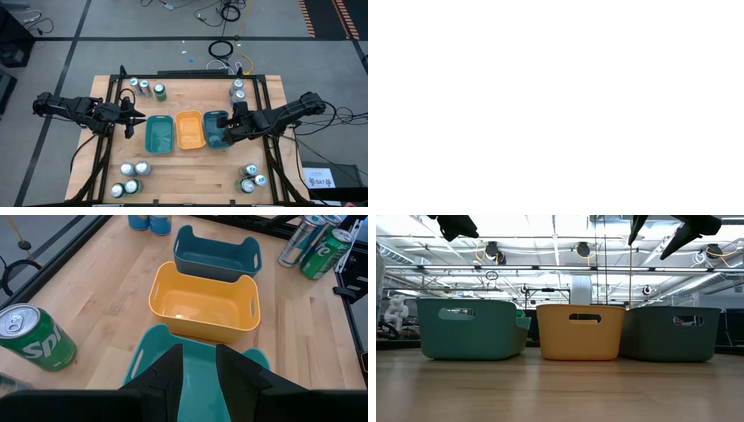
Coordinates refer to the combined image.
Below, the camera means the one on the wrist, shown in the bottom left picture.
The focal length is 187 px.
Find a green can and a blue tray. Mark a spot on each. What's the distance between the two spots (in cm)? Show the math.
Green can: at (34, 338), depth ≈ 24.6 cm
Blue tray: at (217, 256), depth ≈ 53.5 cm
Gap across the image ≈ 36.0 cm
Depth gap = 53.5 − 24.6 = 28.9 cm
Distance = √(gap across the image² + depth gap²) = √(36.0² + 28.9²) = 46.2 cm
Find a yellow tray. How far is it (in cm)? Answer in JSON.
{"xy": [204, 307], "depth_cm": 44.3}
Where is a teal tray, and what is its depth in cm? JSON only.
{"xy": [195, 376], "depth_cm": 35.1}
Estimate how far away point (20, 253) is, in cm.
165.8
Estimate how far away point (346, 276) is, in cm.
70.9
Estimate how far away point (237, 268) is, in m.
0.525
